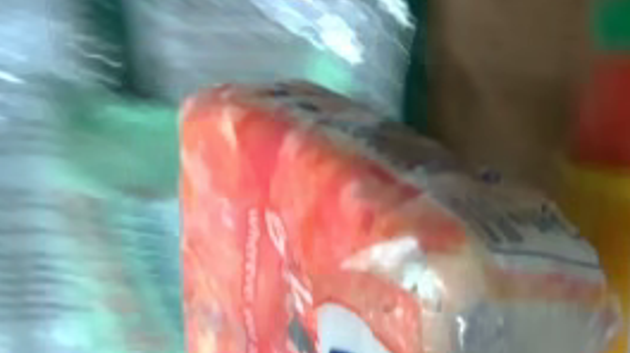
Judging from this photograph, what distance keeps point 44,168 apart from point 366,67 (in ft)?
0.293

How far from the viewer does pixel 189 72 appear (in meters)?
0.185

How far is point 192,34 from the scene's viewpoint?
183 mm

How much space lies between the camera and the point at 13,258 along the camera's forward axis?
21.8cm

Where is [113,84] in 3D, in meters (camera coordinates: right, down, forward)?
(-0.047, -0.022, 0.193)

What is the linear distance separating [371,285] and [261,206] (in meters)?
0.033

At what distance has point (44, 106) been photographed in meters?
0.203

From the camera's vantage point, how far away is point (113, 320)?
19.8 cm

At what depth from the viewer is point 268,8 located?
174mm

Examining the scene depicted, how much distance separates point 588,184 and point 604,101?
0.016m

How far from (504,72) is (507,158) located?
0.066 ft

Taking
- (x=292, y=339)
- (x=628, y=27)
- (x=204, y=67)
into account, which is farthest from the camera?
(x=204, y=67)

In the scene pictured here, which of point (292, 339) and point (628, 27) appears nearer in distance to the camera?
point (292, 339)

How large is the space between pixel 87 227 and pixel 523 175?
0.363 feet

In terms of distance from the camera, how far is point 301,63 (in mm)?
175

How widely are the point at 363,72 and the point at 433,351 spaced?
11.5 centimetres

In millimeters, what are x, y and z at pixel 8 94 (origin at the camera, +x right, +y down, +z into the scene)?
(-76, -21, 207)

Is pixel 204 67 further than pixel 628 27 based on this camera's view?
Yes

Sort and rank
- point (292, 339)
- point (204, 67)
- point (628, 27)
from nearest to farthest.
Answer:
point (292, 339) < point (628, 27) < point (204, 67)

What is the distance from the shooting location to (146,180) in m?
0.195

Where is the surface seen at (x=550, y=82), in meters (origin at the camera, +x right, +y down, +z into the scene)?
(0.054, -0.021, 0.171)

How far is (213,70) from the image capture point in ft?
0.600
